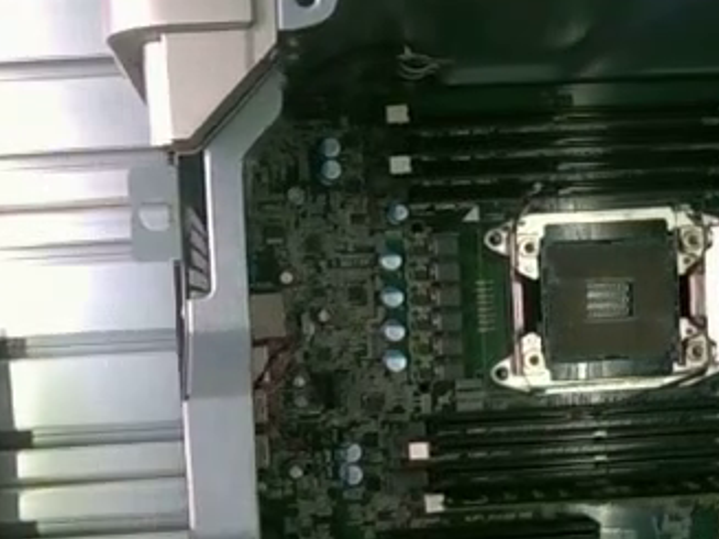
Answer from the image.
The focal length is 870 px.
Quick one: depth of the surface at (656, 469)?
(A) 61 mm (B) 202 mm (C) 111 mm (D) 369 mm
D
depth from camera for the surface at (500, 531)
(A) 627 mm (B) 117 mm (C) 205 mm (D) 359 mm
D
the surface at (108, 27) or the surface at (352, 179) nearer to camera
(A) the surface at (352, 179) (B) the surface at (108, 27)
B
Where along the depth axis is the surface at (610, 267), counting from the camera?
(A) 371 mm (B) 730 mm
A
